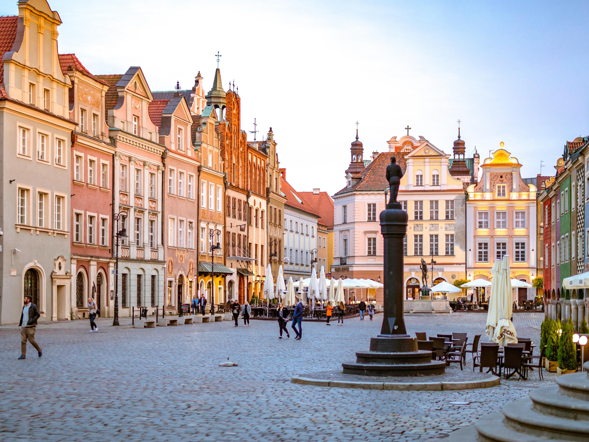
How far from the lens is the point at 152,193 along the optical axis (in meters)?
60.9

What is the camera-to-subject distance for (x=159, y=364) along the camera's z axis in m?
21.7

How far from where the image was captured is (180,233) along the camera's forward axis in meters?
65.9

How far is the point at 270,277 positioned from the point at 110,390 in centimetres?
4190

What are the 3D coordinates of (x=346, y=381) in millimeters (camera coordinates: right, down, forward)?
(995, 3076, 16861)

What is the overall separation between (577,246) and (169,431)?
136 feet

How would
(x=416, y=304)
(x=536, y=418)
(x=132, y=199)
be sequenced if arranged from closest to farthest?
(x=536, y=418) → (x=132, y=199) → (x=416, y=304)

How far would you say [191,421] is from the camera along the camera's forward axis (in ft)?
40.5

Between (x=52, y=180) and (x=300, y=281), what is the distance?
75.1 ft

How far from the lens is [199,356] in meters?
24.2

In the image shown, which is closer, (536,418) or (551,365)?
(536,418)

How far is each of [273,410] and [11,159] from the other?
32.5m

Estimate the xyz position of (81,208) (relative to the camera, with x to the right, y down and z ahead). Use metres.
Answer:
(-12.30, -0.71, 50.65)

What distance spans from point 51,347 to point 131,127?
1262 inches

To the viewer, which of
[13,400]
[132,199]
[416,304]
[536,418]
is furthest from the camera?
[416,304]

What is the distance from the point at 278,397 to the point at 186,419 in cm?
284

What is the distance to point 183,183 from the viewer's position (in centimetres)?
6647

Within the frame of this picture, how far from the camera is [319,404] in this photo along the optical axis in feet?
46.6

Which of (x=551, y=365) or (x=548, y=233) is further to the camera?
(x=548, y=233)

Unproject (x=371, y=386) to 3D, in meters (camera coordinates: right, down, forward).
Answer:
(1.44, 3.10, 16.56)

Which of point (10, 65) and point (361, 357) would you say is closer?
point (361, 357)

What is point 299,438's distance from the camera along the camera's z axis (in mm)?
11035

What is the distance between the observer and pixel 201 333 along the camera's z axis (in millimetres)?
37668
